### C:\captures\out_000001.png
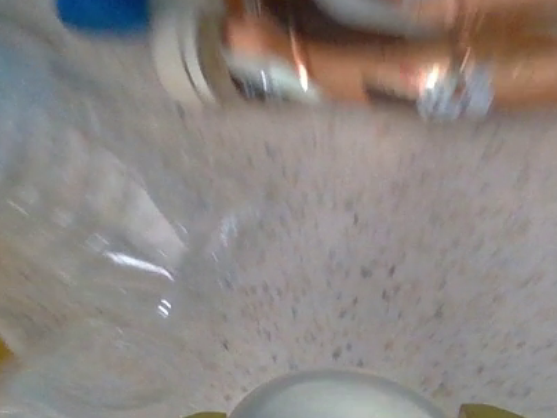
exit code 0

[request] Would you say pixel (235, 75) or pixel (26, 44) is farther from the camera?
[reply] Pixel (26, 44).
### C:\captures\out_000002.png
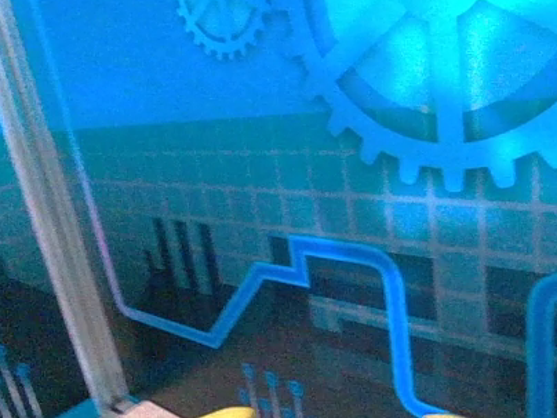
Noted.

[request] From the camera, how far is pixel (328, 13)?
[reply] ~396 millimetres.
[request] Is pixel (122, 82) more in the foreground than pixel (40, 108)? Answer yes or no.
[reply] Yes.
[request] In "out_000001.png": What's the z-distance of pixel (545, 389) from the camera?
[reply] ~189 millimetres.
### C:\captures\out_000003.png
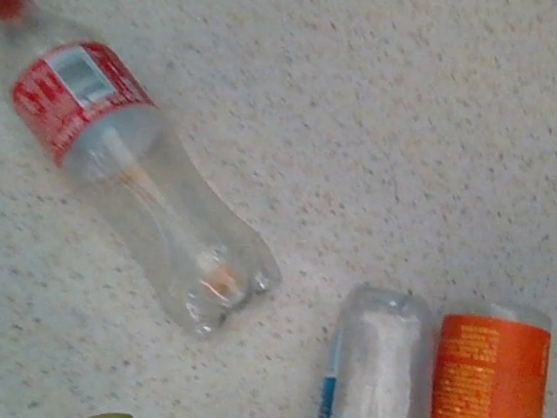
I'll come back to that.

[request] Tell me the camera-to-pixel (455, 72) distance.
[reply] ~378 millimetres.
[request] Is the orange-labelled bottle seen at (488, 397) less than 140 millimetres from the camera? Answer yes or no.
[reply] No.
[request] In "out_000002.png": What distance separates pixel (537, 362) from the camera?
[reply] ~348 millimetres.
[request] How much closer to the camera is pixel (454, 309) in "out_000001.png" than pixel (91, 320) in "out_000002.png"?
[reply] 631 millimetres.
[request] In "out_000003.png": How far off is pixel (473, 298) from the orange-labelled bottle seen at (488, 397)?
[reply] ~87 millimetres.
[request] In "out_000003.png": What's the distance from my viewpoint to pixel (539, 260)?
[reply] ~335 millimetres.
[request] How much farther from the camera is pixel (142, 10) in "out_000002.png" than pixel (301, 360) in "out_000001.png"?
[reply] 338 millimetres.
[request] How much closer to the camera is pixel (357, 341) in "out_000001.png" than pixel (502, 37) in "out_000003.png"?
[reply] 185 millimetres.
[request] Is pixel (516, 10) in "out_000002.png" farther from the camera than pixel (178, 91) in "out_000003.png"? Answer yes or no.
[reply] No.
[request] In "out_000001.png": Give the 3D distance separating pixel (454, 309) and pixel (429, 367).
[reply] ~25 millimetres.
